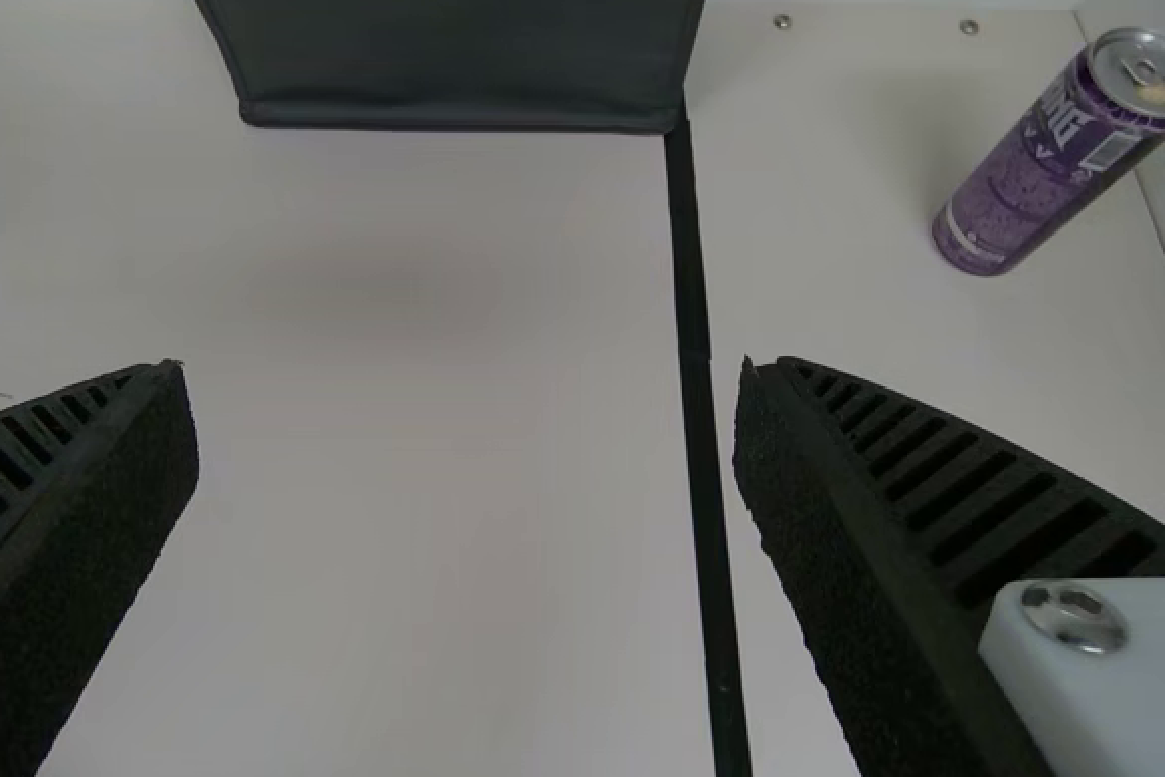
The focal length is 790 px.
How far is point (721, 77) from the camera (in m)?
0.565
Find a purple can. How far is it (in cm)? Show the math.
Pixel: (1049, 160)
Edge pixels: (1023, 115), (1102, 193)
Size in the image = sqrt((1102 - 1023)^2 + (193 - 115)^2) = 111 px
Actual size ≈ 5.6 cm
Distance = focal length * actual size / size in the image = 790 * 5.6 / 111 = 39.9 cm
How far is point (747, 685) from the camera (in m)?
0.397
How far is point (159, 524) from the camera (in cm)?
10.2
